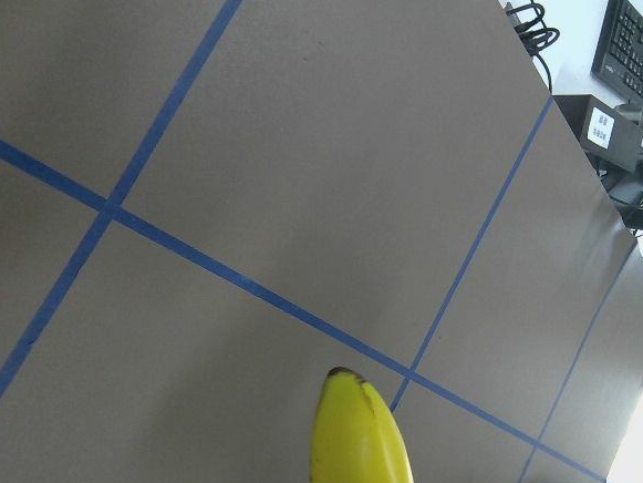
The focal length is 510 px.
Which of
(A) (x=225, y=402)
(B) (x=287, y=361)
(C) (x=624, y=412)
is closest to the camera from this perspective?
(A) (x=225, y=402)

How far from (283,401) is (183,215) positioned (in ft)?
0.699

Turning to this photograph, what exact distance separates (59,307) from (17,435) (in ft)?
0.308

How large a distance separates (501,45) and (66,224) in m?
0.490

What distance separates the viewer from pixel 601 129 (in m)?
0.847

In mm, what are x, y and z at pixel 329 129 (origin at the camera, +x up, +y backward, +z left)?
(100, -460, -7)

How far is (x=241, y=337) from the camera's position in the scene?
450mm

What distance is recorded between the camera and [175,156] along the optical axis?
38.1cm

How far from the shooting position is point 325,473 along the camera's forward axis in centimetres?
17.4

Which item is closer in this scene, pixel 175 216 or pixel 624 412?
pixel 175 216

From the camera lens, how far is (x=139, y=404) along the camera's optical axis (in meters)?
0.403

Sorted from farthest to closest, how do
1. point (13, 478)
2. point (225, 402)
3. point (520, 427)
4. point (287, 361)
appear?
point (520, 427)
point (287, 361)
point (225, 402)
point (13, 478)

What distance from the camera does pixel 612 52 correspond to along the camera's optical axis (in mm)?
920

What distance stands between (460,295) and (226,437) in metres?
0.330

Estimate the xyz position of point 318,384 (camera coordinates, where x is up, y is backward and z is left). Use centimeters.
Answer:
(-14.5, -51.8, 0.3)

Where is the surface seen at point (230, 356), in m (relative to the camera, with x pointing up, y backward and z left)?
(-0.100, -0.446, 0.079)

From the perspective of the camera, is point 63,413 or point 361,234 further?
point 361,234

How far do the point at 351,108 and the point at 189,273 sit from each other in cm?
20.7

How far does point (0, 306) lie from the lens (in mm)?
331

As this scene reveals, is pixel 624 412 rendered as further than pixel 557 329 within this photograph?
Yes

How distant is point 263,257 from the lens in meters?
0.446

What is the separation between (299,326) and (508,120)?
360mm

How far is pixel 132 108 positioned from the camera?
1.167ft
